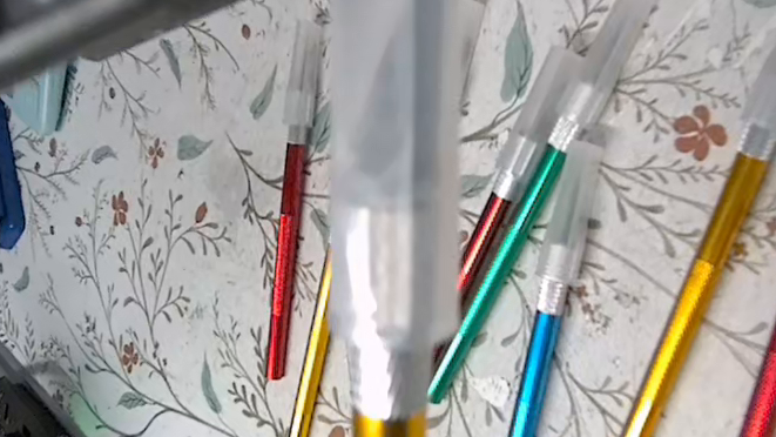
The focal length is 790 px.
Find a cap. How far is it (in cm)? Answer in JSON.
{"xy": [390, 202], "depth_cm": 6.9}
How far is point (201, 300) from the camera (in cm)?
38.2
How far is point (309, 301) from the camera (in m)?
0.327
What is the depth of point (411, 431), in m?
0.075
